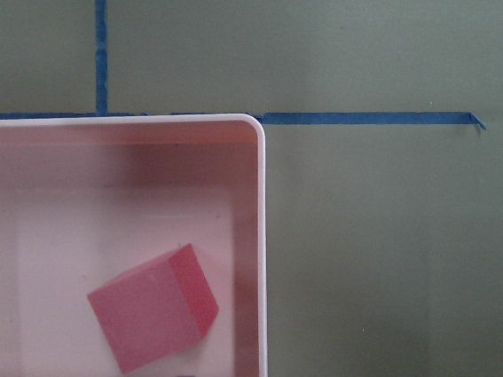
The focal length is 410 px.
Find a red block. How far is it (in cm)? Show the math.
Location: (156, 310)
Edge pixels: (104, 332), (208, 285)
Size in pixels = √((208 - 104)² + (332 - 285)²) = 114 px
Actual size ≈ 8.2 cm
Distance = focal length × actual size / size in pixels = 410 × 8.2 / 114 = 29.5 cm
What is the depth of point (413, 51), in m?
0.340
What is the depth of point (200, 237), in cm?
34.3
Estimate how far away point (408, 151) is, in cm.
34.0
